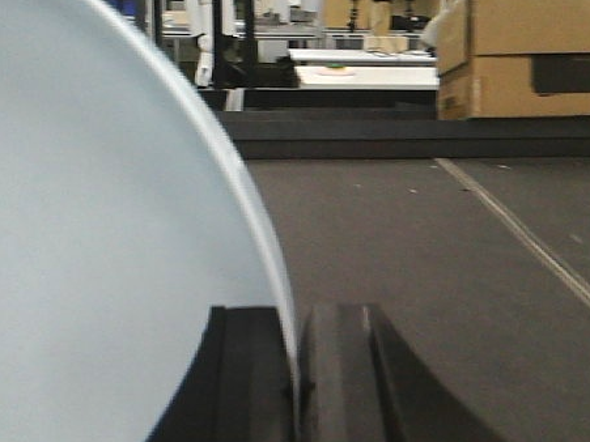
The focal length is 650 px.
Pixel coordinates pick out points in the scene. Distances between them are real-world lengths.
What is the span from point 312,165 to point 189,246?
1.198m

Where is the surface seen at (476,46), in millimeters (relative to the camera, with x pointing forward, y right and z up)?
(1352, 386, 372)

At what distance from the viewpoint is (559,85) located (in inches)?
54.02

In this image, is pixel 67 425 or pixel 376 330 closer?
pixel 376 330

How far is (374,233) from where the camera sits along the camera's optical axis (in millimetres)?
945

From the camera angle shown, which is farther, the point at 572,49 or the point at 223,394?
the point at 572,49

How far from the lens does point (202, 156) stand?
0.432ft

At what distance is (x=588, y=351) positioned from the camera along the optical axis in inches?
26.03

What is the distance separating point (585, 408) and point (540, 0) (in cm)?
98.1

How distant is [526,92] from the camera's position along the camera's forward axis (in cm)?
137.5

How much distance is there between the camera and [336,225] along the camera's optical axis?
3.205 ft

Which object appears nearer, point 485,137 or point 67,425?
point 67,425

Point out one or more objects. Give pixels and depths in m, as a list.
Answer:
- dark grey mat (448, 275): 0.826 m
- plate (43, 209): 0.154 m
- cardboard box (578, 52): 1.320 m

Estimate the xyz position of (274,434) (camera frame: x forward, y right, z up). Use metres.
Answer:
(0.080, -0.003, -0.026)

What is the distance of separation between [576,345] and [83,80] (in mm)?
647

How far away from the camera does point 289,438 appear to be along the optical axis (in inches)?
3.17

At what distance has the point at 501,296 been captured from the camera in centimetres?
76.9
